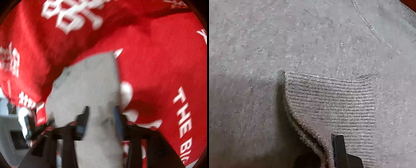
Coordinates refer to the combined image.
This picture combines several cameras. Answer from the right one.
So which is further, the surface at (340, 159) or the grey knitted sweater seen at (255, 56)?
grey knitted sweater seen at (255, 56)
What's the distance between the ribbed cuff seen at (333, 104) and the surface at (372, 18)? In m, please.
0.122
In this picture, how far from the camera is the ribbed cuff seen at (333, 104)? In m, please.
0.154
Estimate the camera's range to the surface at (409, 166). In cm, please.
17.8
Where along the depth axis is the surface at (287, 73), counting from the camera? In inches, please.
5.7
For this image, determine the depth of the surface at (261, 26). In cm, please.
14.3
